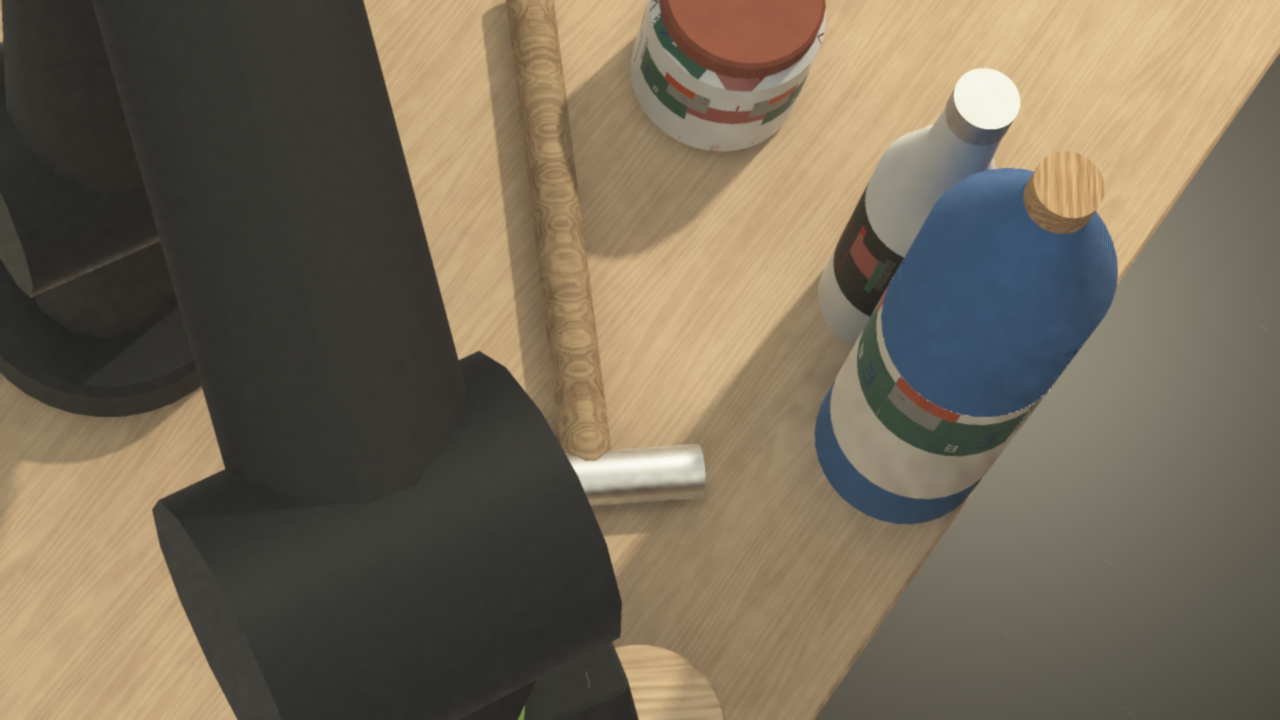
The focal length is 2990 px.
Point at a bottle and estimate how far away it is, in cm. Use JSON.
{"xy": [968, 338], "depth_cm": 127.9}
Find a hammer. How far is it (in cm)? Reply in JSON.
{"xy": [573, 286], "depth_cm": 148.6}
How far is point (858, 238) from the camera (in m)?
1.443
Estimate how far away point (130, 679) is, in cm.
140.8
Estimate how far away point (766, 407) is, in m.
1.504
